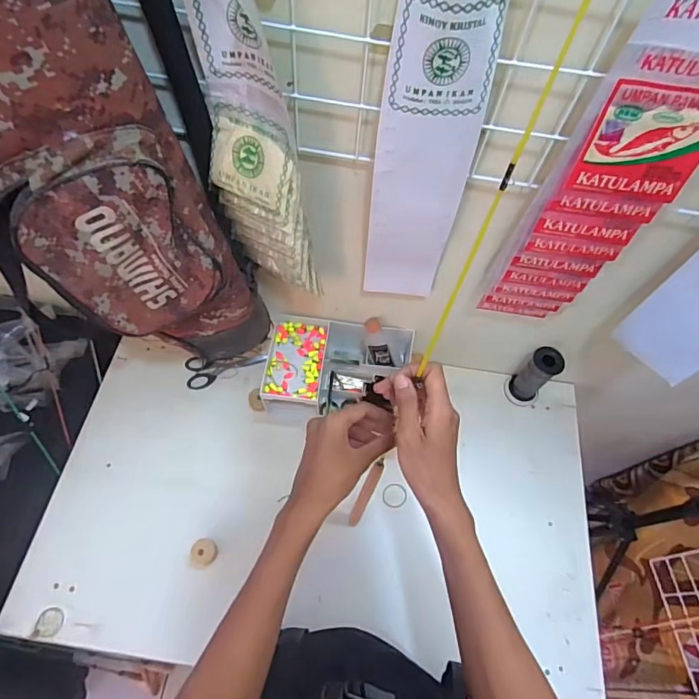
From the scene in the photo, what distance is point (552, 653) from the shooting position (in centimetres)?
65.4

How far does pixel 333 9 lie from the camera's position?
356mm

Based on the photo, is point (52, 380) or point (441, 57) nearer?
point (441, 57)

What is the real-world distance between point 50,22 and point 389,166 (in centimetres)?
28.3

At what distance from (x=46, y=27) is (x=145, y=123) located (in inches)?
3.50

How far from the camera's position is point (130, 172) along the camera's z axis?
384 mm

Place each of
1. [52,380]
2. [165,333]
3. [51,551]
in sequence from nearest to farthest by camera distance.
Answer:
1. [165,333]
2. [51,551]
3. [52,380]

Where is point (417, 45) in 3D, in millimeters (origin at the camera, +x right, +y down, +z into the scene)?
(51, -231, 345)

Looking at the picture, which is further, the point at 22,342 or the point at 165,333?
the point at 22,342

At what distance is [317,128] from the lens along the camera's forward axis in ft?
1.478

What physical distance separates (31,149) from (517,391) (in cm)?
73.9

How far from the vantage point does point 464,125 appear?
15.73 inches

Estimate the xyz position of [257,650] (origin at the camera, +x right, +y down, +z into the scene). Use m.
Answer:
(-0.076, 0.250, 0.397)

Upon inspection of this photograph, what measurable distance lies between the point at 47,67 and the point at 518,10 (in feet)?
1.135

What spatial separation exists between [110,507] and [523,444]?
65.5 cm

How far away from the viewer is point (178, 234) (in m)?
0.472

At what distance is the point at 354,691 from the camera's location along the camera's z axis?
0.429 m

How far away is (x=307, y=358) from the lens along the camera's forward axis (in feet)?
2.447

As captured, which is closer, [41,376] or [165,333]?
[165,333]

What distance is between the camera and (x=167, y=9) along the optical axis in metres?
0.356

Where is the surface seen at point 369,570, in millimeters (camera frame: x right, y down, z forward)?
(29, 319, 686)

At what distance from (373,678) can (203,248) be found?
0.461 metres

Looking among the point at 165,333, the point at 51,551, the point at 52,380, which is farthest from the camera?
the point at 52,380
